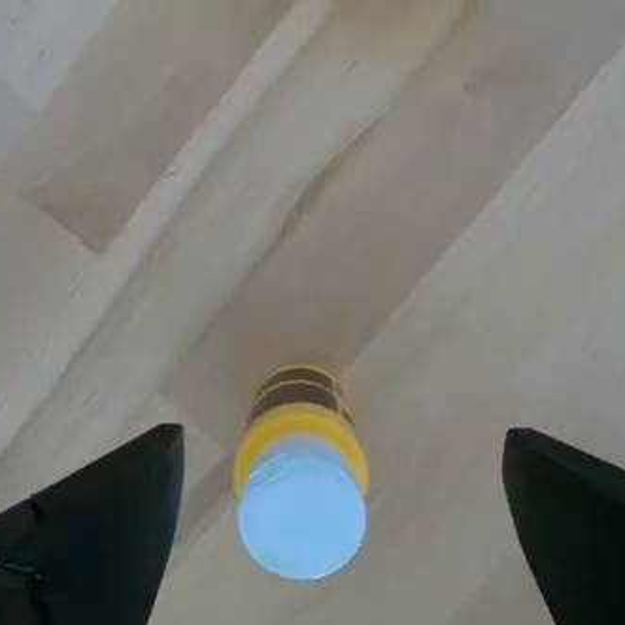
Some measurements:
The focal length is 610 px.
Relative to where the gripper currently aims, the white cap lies 1 centimetre left and 2 centimetres down.
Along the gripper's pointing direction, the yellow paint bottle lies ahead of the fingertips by 2 centimetres.
